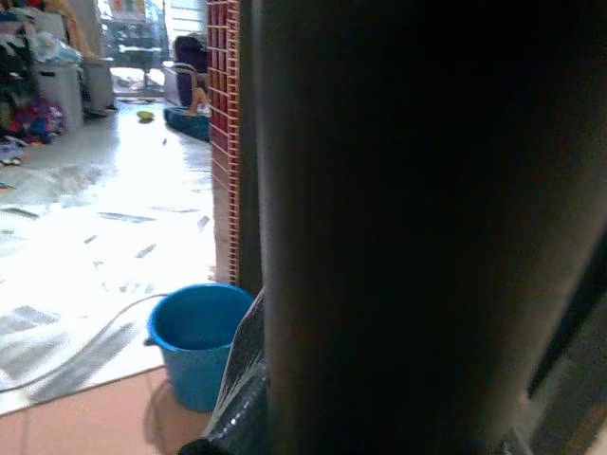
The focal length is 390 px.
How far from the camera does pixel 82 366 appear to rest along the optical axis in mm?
1068

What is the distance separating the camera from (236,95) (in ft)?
2.89

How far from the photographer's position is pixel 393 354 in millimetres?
64

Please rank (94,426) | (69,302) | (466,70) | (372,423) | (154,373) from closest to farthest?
(466,70) < (372,423) < (94,426) < (154,373) < (69,302)

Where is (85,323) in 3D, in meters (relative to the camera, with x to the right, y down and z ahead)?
(-0.687, 0.316, 1.209)

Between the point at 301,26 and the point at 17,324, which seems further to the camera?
the point at 17,324

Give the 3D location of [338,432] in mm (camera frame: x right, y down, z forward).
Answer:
(6, 39, 71)

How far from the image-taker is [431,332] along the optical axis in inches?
2.43

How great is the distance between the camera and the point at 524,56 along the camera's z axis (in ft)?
0.16

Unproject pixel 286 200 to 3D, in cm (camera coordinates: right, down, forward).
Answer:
(-0.3, -0.4, 6.2)

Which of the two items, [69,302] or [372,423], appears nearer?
[372,423]

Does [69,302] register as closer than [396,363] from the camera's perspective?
No

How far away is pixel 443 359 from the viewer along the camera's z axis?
6.3cm

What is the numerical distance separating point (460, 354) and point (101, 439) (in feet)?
3.56

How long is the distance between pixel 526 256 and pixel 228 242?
3.396ft

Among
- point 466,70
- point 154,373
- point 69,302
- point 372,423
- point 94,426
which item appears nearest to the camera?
point 466,70

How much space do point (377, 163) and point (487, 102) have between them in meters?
0.02

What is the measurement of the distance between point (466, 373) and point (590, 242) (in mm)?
29

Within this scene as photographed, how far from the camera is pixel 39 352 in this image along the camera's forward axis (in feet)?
3.61

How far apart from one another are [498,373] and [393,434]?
2.2cm

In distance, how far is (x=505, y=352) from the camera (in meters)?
0.06

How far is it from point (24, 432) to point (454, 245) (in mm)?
1182

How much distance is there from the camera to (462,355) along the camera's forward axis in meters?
0.06
